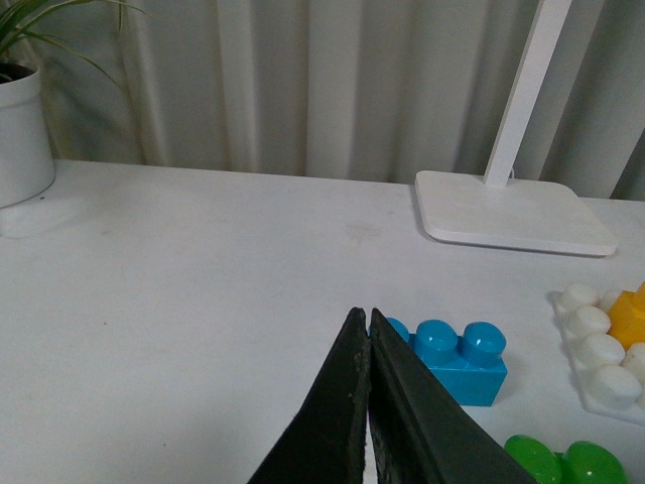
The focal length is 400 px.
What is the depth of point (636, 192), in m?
0.630
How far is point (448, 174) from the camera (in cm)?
55.9
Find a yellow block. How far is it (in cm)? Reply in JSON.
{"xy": [628, 310], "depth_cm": 31.9}
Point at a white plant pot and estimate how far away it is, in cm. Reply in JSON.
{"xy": [27, 171], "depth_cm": 47.9}
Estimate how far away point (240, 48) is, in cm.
54.2
